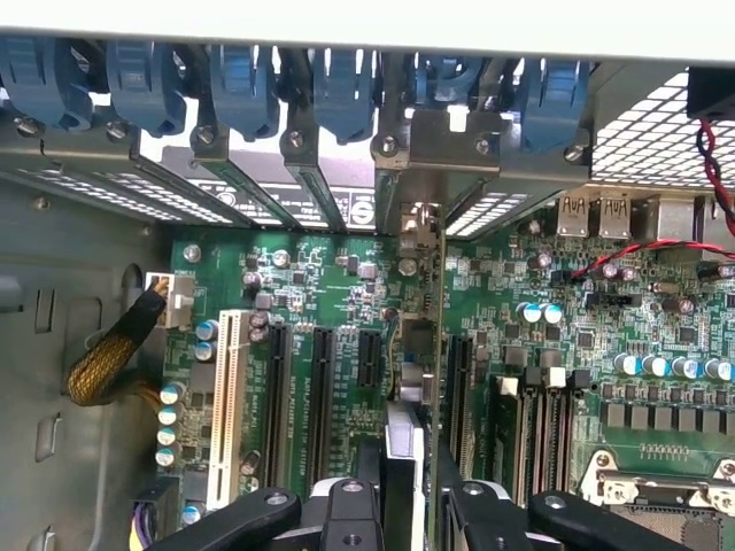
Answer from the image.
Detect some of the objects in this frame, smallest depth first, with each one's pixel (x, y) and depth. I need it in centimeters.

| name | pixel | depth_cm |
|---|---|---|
| blue plastic clip | [551, 100] | 8.4 |
| blue plastic clip | [242, 78] | 8.5 |
| blue plastic clip | [145, 82] | 8.6 |
| blue plastic clip | [43, 78] | 8.7 |
| blue plastic clip | [343, 105] | 8.7 |
| red and black wire | [705, 136] | 9.1 |
| blue plastic clip | [440, 79] | 9.2 |
| green motherboard | [616, 387] | 20.4 |

